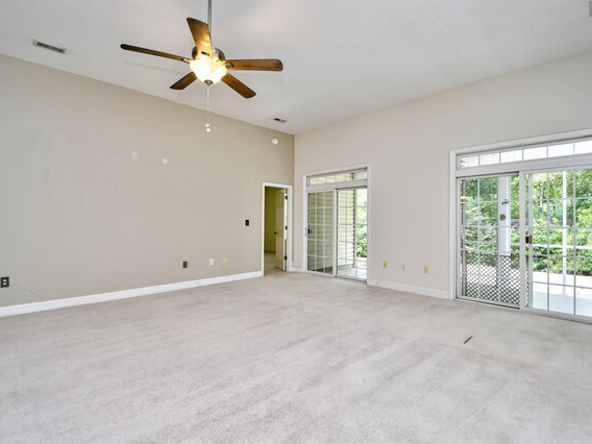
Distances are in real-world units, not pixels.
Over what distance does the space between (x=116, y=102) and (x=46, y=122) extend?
3.12 feet

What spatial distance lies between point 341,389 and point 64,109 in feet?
16.4

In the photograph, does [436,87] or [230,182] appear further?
[230,182]

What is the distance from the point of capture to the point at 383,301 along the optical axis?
4.54 meters

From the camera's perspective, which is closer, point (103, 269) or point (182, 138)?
point (103, 269)

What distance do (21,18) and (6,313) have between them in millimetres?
3413

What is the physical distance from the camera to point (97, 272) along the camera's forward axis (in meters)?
4.61

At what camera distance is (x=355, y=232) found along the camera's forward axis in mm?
6163

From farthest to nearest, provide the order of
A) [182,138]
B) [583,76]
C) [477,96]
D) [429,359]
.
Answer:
1. [182,138]
2. [477,96]
3. [583,76]
4. [429,359]

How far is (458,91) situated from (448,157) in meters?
1.01

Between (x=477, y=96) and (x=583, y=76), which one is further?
(x=477, y=96)

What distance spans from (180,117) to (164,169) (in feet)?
3.26

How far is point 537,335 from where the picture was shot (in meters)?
3.21

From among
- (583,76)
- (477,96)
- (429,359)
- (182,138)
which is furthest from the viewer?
(182,138)

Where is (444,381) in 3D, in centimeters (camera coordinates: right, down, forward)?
(113, 122, 229)

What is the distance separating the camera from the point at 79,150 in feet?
14.7

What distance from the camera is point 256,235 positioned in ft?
21.5

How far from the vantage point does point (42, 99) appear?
13.8 ft

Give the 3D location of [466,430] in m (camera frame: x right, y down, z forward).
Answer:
(1.00, 1.23, 1.76)

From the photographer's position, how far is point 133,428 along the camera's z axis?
183 cm

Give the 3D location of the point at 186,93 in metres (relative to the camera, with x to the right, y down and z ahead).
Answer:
(-1.76, -2.07, 4.98)

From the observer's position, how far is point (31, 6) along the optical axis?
3033 mm

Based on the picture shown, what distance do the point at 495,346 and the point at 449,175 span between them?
2.65 m
